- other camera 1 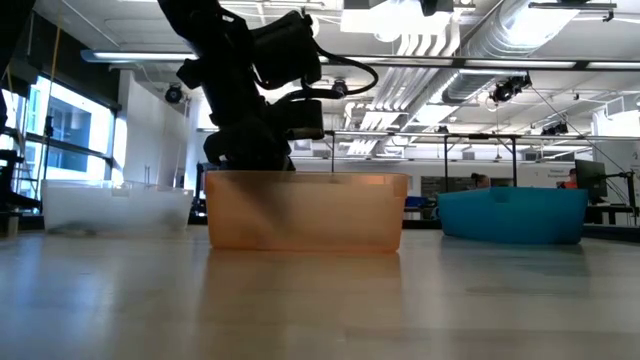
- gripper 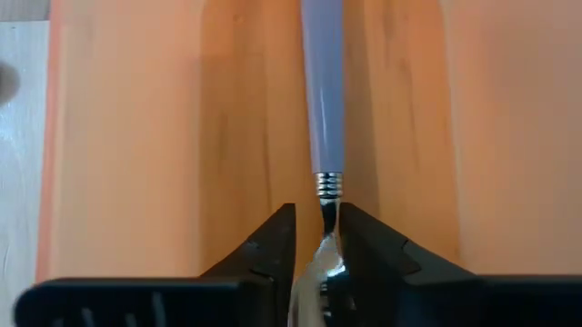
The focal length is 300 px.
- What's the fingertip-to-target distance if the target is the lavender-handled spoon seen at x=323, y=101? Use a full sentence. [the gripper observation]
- The distance from the fingertips to the lavender-handled spoon seen at x=323, y=101 is 0.042 m.
